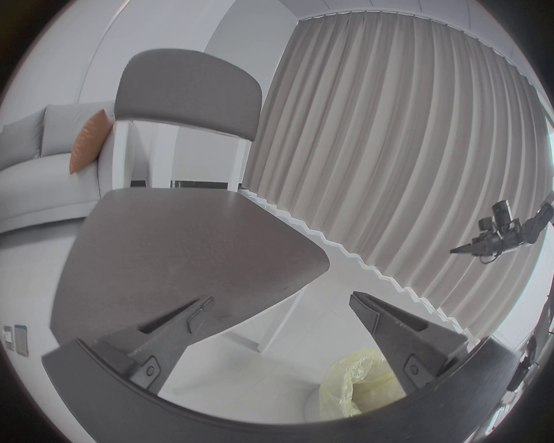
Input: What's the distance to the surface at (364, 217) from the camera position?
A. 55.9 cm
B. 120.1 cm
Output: B
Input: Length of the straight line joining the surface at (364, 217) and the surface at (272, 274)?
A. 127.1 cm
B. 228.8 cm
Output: A
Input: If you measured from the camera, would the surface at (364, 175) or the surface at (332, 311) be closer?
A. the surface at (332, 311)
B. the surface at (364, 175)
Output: A
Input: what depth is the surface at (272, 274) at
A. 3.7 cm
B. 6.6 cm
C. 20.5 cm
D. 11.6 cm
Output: C
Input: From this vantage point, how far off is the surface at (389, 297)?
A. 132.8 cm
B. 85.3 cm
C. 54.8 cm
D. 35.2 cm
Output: B
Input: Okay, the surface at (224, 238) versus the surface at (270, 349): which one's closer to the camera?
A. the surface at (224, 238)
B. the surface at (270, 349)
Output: A
